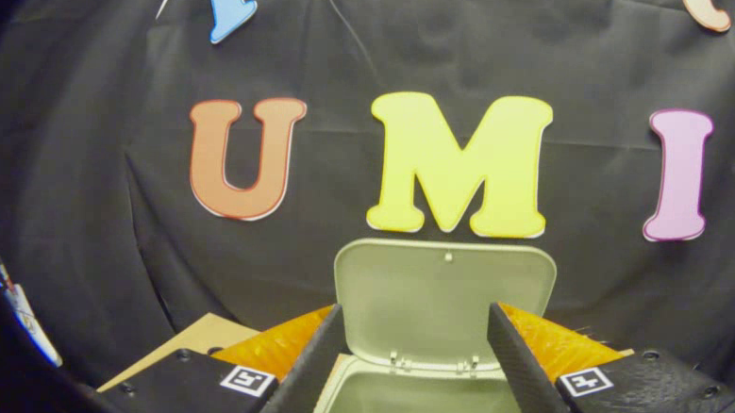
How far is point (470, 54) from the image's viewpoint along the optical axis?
18.58 inches

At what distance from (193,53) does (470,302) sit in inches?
33.91

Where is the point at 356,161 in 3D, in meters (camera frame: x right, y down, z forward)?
(-0.023, -0.098, 0.578)

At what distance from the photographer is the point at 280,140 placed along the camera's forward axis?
598 mm

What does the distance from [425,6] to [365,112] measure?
11.20 inches

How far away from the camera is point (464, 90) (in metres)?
0.493

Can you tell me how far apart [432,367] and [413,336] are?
7.0 centimetres

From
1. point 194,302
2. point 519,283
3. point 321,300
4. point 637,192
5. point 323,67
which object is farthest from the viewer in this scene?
point 194,302

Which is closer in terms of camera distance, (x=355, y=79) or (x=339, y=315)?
(x=339, y=315)

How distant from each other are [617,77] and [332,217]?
0.653 m

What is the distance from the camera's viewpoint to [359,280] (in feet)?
0.824

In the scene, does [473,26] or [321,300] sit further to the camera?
[321,300]

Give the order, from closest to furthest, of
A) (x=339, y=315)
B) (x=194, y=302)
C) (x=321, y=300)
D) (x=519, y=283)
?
(x=339, y=315) < (x=519, y=283) < (x=321, y=300) < (x=194, y=302)

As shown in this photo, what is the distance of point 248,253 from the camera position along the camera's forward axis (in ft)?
2.143

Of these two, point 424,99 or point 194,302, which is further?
point 194,302

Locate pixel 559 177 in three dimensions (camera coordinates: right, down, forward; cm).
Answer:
(34.3, -5.3, 46.1)

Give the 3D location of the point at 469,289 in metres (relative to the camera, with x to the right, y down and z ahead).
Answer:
(0.082, 0.082, 0.235)

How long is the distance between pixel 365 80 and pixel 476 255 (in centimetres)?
46.7

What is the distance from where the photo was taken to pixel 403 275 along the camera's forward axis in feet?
0.791

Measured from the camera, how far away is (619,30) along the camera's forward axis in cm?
32.8

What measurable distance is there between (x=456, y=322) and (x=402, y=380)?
0.392 ft

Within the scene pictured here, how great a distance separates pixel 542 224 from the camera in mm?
489

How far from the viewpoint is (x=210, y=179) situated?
63.3 centimetres
